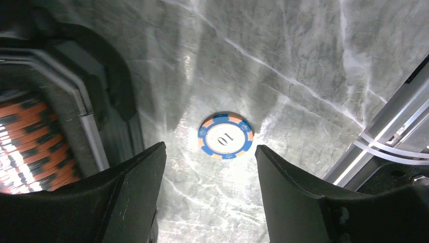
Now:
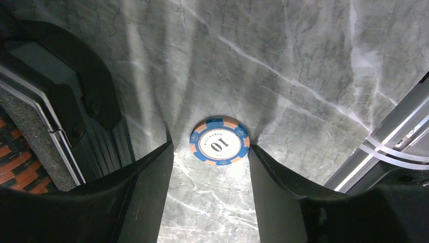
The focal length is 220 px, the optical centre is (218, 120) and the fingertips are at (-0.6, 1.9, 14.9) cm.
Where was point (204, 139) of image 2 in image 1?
[211, 133]
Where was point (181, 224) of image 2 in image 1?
[186, 218]
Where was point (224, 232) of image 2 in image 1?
[226, 227]
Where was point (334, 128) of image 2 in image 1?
[329, 124]
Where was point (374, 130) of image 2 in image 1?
[367, 127]
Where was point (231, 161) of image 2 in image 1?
[236, 154]
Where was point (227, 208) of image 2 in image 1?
[230, 203]
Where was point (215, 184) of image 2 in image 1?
[219, 177]
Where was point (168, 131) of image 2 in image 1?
[177, 125]
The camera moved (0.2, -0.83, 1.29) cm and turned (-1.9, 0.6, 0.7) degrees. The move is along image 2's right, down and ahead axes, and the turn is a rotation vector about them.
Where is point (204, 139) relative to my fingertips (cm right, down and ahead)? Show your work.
In image 1: (211, 133)
Lens distortion: small
Without the rotation = (211, 133) rotated by (1.9, -0.6, -0.7) degrees = (209, 126)
Disparity in y = 126 - 139 = -13 px
Pixels from centre = 126 - 120 = 6 px
Depth = (focal length * move down - pixels from centre * move ahead) / disparity = (220 * (-0.83) - 6 * 1.29) / (-13) = (-182.6 - 7.74) / (-13) = -190.34 / (-13) = 14.6 cm
Right of the camera = (x - centre x) * depth / focal length = (204 - 218) * 14.6 / 220 = -0.9 cm
Down from the camera = (y - centre y) * depth / focal length = (139 - 120) * 14.6 / 220 = 1.3 cm
From the fingertips = (right, down, depth) - fingertips = (-0.9, 1.3, 14.6) - (-0.6, 1.9, 14.9) = (-0.3, -0.6, -0.3) cm
Between the fingers? yes
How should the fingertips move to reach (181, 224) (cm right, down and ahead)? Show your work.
In image 1: (186, 218)
Lens distortion: small
Without the rotation = (186, 218) rotated by (1.9, -0.6, -0.7) degrees = (185, 210)
Disparity in y = 210 - 224 = -14 px
Pixels from centre = 210 - 120 = 90 px
Depth = (focal length * move down - pixels from centre * move ahead) / disparity = (220 * (-0.83) - 90 * 1.29) / (-14) = (-182.6 - 116.1) / (-14) = -298.7 / (-14) = 21.3 cm
Right of the camera = (x - centre x) * depth / focal length = (181 - 218) * 21.3 / 220 = -3.6 cm
Down from the camera = (y - centre y) * depth / focal length = (224 - 120) * 21.3 / 220 = 10.1 cm
From the fingertips = (right, down, depth) - fingertips = (-3.6, 10.1, 21.3) - (-0.6, 1.9, 14.9) = (-3.0, 8.2, 6.4) cm
Between the fingers? no
